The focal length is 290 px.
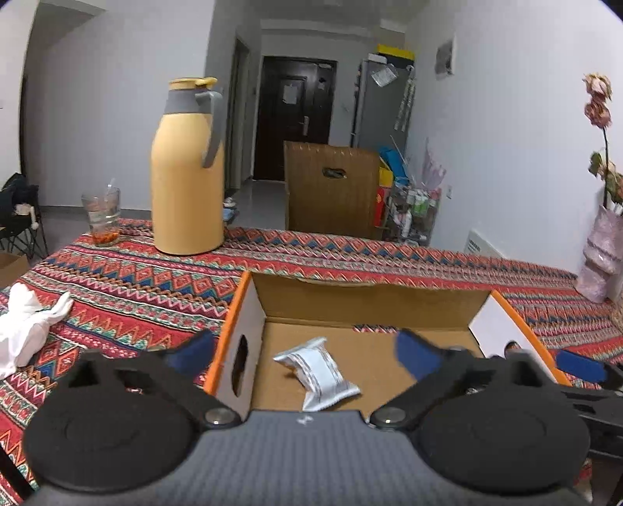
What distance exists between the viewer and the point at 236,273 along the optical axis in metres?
0.447

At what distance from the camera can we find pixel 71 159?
2.359m

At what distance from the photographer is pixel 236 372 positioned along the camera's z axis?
0.754 ft

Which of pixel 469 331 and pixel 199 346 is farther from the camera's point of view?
pixel 469 331

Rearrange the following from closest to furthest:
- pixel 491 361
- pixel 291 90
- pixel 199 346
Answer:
pixel 491 361 → pixel 199 346 → pixel 291 90

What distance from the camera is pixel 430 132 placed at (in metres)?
2.078

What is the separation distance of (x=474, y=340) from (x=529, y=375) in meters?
0.326

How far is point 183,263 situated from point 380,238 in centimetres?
164.6

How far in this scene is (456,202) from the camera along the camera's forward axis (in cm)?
165.7

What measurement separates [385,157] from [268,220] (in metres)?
1.339

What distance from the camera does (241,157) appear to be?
3.950 metres

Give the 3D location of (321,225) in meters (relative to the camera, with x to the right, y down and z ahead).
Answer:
(0.059, -0.139, 1.145)

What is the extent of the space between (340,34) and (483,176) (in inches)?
149.46

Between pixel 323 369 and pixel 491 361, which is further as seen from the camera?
pixel 323 369

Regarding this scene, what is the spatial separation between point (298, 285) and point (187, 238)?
0.843ft

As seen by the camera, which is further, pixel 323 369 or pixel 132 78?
pixel 132 78

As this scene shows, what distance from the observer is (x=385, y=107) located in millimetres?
2585

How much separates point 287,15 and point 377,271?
4387mm

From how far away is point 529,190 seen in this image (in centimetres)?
94.4

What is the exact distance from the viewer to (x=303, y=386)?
0.266 metres

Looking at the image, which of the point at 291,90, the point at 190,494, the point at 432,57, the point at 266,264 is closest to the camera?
the point at 190,494

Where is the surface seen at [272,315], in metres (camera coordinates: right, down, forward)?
(-0.042, 0.068, 0.351)

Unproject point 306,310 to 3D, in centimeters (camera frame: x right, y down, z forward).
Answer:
(0.0, 6.0, 34.8)
